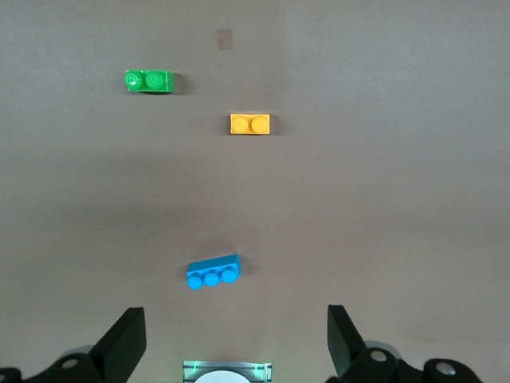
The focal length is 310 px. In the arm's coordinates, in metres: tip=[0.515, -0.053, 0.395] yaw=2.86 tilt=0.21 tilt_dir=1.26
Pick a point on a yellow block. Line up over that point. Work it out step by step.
Yellow block: pixel (243, 124)
Spot straight below the gripper: (252, 163)
Gap right in the picture ≈ -0.013 m
Gap up in the picture ≈ 0.073 m
Picture right, in the arm's axes = (cos(yaw), sin(yaw)) = (cos(2.86), sin(2.86)) = (-0.961, 0.278)
Picture up, in the arm's axes = (-sin(yaw), cos(yaw)) = (-0.278, -0.961)
Move = gap right × picture right + gap up × picture up = -0.013 × (-0.961, 0.278) + 0.073 × (-0.278, -0.961) = (-0.008, -0.074) m
Goal = tip + move = (0.515, -0.053) + (-0.008, -0.074) = (0.507, -0.127) m
Length of the move = √((-0.008)² + (-0.074)²) = 0.074 m
Lined up already (within 0.02 m)? 0.074 ≥ 0.02, so no
